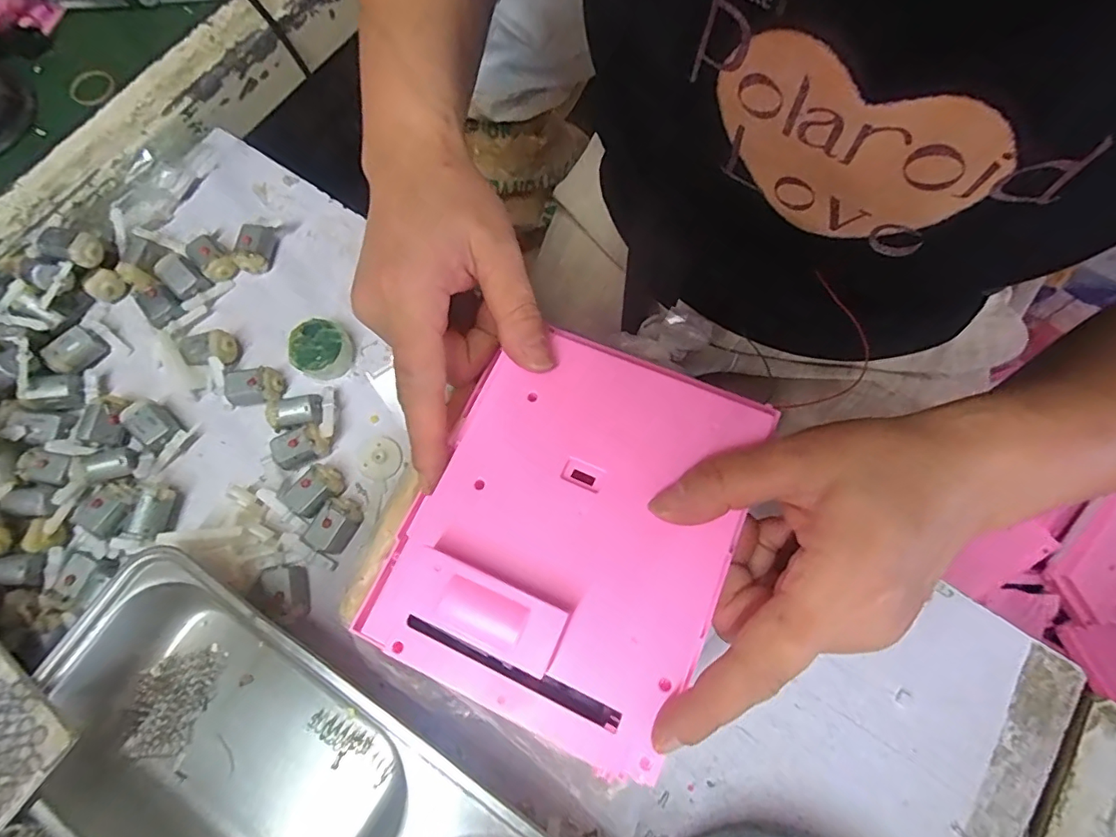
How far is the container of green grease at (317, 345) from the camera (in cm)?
30.8
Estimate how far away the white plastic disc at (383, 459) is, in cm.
29.3
